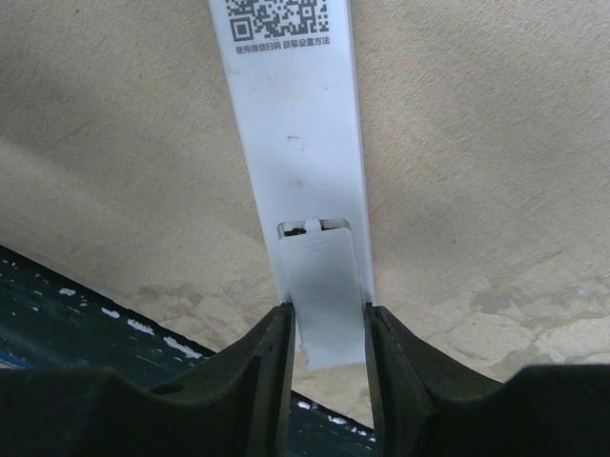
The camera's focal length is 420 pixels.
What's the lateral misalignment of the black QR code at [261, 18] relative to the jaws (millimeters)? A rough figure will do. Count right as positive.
-17

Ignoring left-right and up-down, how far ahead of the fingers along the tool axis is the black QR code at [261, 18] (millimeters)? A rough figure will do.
28

